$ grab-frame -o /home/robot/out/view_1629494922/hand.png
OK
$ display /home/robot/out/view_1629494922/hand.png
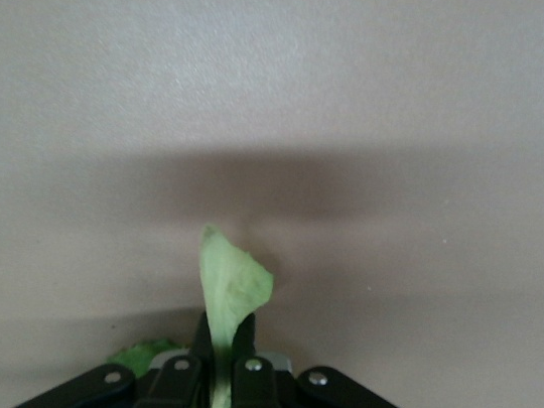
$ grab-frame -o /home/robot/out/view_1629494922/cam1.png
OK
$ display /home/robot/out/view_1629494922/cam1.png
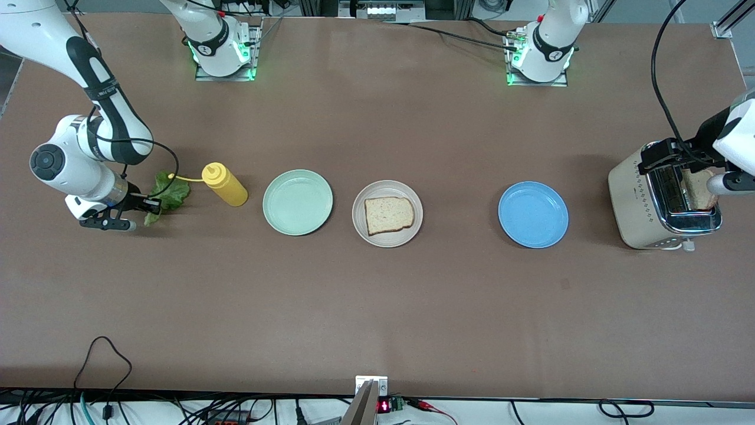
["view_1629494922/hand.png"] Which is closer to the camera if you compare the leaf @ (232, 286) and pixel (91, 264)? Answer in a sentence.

The leaf @ (232, 286) is closer to the camera.

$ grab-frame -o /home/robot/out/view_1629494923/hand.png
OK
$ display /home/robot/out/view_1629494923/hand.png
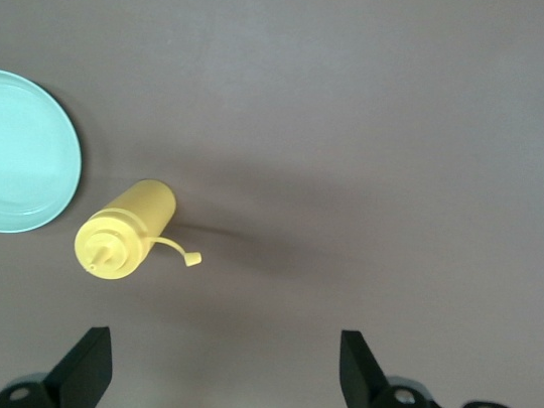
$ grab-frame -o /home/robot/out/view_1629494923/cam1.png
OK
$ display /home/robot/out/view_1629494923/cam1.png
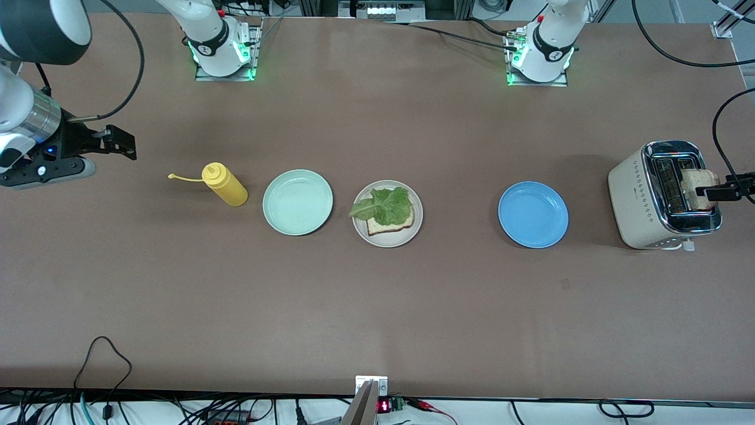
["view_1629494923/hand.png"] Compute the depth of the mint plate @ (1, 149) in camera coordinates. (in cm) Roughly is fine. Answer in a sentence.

The depth is 47 centimeters.

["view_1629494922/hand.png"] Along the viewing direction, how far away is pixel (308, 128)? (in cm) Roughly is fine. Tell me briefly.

Looks like 15 centimeters.

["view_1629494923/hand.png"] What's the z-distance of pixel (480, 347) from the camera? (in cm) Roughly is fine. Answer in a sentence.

It's roughly 60 centimeters from the lens.

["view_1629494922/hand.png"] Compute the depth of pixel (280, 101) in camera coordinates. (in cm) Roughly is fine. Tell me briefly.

Looks like 15 centimeters.

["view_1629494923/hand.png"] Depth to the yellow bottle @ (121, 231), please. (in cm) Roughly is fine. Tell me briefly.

Maybe 34 centimeters.

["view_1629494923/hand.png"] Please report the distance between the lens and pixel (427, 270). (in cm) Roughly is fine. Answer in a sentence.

It's roughly 56 centimeters from the lens.

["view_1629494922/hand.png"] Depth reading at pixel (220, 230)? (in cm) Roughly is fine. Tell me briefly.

About 16 centimeters.

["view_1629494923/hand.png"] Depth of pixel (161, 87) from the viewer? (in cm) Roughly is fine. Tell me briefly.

About 47 centimeters.

